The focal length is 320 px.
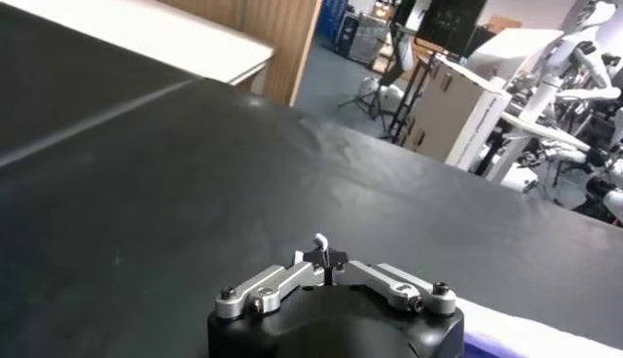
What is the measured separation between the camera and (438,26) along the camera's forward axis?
2022mm

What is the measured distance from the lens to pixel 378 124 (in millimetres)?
3386

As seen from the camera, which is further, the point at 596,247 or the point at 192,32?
the point at 192,32

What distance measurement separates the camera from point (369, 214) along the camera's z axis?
406 millimetres

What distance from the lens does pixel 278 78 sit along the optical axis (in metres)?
1.153

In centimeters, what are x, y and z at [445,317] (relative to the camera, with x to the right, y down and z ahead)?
(6.5, 6.7, 15.5)

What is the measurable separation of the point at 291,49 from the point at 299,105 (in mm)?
2068

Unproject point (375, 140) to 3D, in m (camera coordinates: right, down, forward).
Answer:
(0.123, -0.077, 0.624)

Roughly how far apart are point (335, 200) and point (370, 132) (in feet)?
9.101

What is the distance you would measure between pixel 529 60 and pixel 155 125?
2.401 meters

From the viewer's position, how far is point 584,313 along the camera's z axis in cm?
37.1

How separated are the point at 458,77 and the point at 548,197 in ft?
7.880

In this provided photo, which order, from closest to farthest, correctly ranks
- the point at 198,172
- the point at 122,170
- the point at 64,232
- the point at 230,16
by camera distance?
1. the point at 64,232
2. the point at 122,170
3. the point at 198,172
4. the point at 230,16

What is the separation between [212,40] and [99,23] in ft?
0.950

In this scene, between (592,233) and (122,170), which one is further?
(592,233)

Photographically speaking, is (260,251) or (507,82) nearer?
(260,251)

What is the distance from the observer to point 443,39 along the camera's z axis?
2.016 meters

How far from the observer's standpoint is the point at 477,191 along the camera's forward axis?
1.880 ft

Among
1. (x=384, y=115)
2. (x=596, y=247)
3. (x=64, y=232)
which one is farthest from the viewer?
(x=384, y=115)

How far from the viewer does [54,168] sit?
0.995 feet

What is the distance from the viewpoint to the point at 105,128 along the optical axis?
38.3 cm

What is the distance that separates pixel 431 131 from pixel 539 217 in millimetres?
1099

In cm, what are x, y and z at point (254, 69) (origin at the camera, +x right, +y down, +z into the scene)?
(-17.1, -32.7, 94.5)
